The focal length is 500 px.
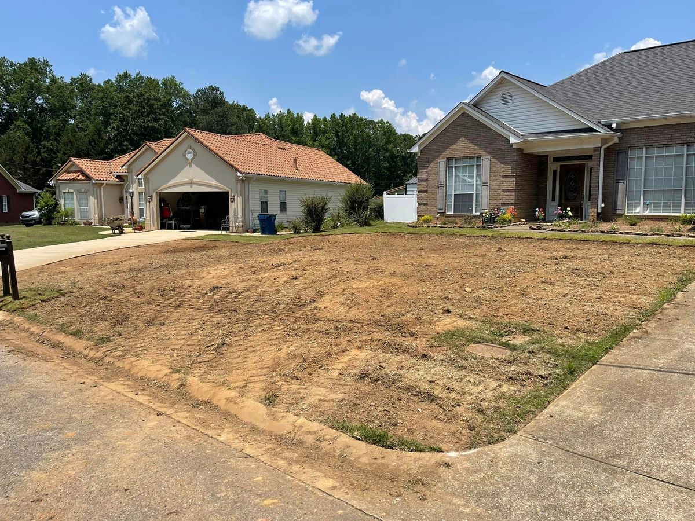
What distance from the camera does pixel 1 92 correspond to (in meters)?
70.8

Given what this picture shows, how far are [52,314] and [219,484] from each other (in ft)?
23.3

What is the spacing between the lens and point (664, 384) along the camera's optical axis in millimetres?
4668

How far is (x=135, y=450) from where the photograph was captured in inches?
160

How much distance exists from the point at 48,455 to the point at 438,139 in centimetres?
1978

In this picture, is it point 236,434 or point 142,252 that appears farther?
point 142,252

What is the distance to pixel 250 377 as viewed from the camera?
5.59 m

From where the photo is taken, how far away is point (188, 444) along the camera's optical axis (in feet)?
13.8

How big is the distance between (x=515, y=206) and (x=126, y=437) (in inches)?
699

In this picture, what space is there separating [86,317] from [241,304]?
107 inches

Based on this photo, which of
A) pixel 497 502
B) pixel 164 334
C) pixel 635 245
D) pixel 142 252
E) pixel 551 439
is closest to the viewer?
pixel 497 502

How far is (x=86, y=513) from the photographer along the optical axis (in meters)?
3.18

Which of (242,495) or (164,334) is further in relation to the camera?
(164,334)

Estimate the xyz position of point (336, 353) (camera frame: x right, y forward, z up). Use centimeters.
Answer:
(-13, 596, -110)

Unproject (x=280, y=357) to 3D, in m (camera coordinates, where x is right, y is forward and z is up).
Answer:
(-0.80, 6.02, -1.16)

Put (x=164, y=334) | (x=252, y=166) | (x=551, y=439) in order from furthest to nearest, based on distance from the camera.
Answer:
(x=252, y=166)
(x=164, y=334)
(x=551, y=439)

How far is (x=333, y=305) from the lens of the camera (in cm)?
783

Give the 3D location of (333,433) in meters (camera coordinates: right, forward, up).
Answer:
(-0.12, 4.25, -1.46)

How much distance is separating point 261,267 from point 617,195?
1390cm

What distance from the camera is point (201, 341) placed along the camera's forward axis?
6.89 m

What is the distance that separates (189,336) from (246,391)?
224cm

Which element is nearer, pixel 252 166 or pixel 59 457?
pixel 59 457

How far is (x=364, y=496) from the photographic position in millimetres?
3354
